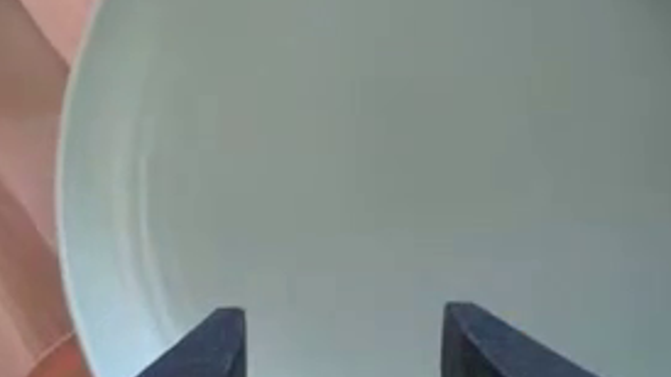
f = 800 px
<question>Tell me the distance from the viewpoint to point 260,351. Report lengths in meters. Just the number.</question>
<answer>0.190</answer>
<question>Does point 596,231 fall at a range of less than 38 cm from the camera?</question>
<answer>yes</answer>
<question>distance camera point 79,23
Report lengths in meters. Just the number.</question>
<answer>0.265</answer>
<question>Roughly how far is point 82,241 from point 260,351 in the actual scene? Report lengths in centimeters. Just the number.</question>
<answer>5.3</answer>
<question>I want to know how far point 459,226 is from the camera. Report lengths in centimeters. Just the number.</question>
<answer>19.2</answer>
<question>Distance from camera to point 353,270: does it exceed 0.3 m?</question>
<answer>no</answer>
